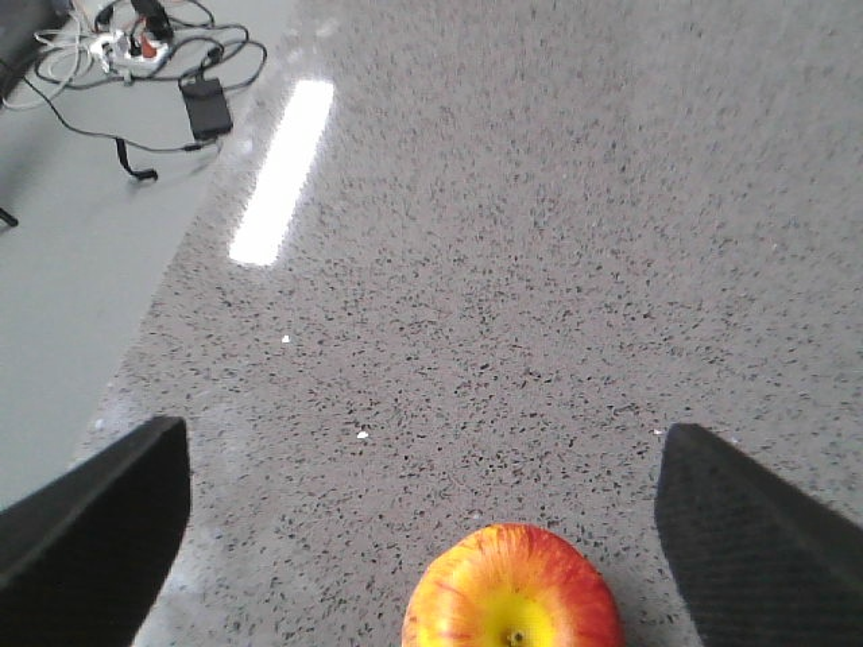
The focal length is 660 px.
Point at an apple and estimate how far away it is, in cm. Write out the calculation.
Location: (514, 593)
Opposite edges: (417, 584), (606, 584)
Size in pixels = 606 - 417 = 189 px
Real size ≈ 6.3 cm
Depth = focal length × real size / size in pixels = 660 × 6.3 / 189 = 22.0 cm
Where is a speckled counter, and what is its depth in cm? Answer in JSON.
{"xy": [540, 204], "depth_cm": 39.0}
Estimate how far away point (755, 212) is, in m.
0.38
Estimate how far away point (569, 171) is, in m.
0.40
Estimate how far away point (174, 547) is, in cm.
10.9
